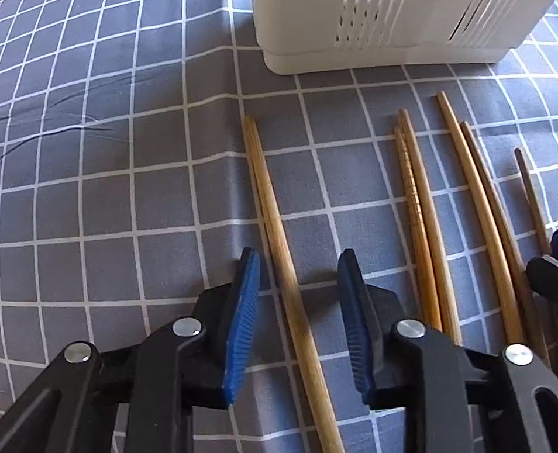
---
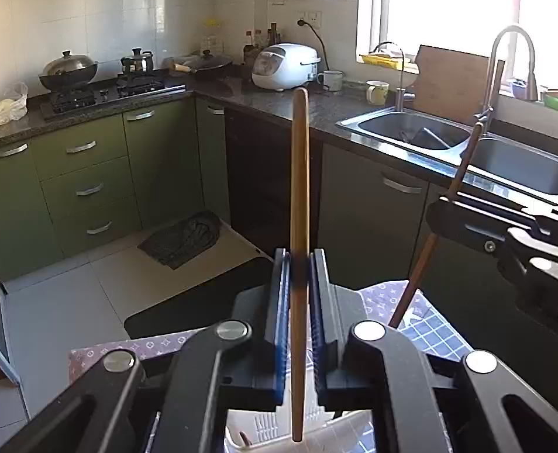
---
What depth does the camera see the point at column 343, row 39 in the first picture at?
127 millimetres
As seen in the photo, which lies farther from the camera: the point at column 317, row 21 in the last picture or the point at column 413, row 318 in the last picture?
the point at column 317, row 21 in the last picture
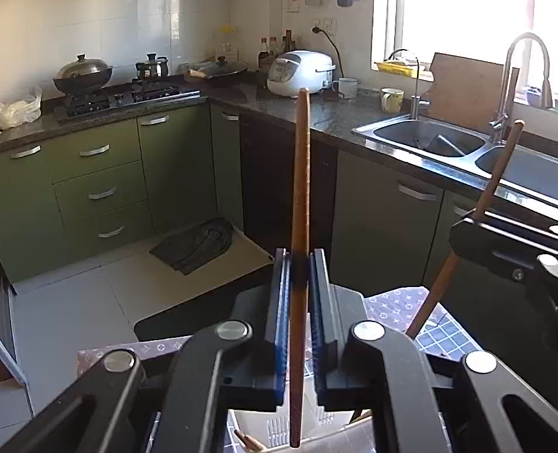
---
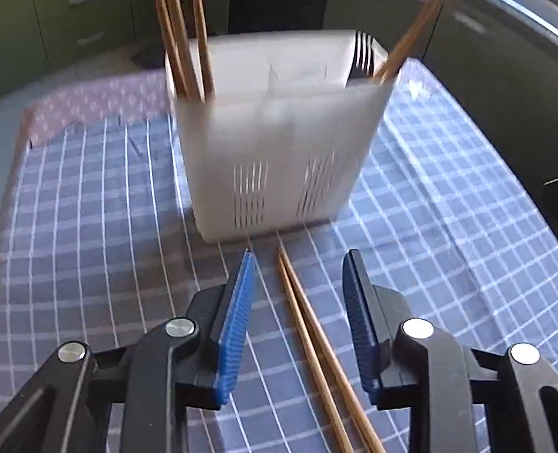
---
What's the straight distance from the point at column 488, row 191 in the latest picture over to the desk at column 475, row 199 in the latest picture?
28 millimetres
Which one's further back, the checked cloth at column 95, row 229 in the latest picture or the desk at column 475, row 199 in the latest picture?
the desk
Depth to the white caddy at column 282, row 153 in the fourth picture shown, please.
231 millimetres
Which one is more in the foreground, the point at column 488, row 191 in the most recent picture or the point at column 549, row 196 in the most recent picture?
the point at column 549, row 196 in the most recent picture
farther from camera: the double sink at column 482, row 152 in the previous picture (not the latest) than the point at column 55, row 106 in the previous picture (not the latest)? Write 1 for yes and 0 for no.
0
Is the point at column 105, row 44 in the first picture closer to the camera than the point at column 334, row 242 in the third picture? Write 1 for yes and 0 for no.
1
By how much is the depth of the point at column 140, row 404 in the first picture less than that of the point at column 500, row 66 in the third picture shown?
1014 millimetres
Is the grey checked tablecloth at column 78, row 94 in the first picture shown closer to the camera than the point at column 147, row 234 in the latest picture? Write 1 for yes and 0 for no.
1
